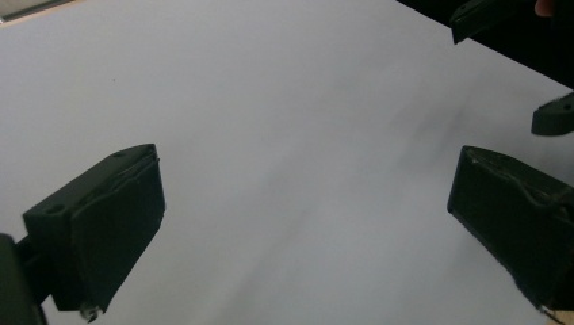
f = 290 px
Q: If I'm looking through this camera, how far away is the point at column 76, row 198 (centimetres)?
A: 6.3 centimetres
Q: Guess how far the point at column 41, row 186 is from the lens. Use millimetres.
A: 204 millimetres
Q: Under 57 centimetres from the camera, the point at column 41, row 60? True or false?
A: True
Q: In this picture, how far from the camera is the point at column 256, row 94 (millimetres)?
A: 277 millimetres
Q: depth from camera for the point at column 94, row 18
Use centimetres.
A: 31.0 centimetres
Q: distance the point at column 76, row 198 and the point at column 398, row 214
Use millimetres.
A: 212 millimetres
